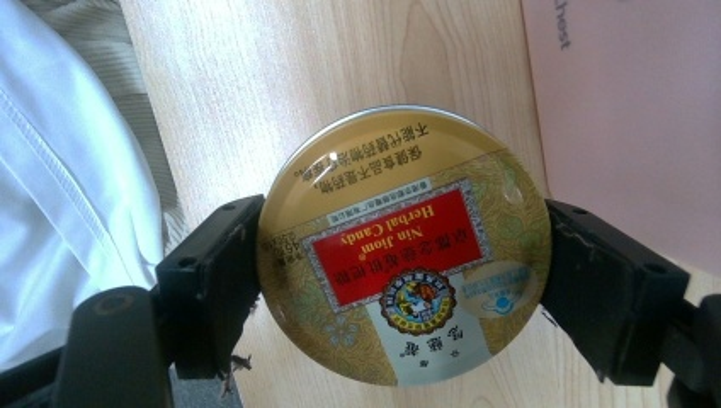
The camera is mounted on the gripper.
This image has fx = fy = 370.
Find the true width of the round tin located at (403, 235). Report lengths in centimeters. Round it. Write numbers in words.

Six centimetres.

